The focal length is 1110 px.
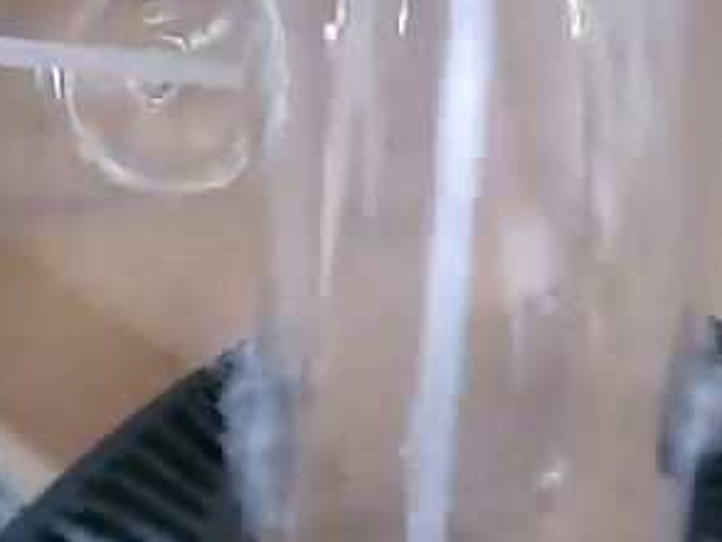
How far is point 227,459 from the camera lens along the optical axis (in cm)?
10.9

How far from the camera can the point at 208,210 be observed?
0.16 m

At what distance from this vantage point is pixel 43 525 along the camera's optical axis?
9.8cm

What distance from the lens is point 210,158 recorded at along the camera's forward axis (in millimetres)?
158

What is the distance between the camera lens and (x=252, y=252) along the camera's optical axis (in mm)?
159

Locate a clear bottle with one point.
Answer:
[466,149]

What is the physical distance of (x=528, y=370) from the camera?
0.12 meters

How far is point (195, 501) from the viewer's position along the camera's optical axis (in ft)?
0.34

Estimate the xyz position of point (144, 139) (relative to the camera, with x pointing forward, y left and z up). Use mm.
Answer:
(162, 32, 19)

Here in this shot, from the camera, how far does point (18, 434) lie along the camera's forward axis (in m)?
0.13
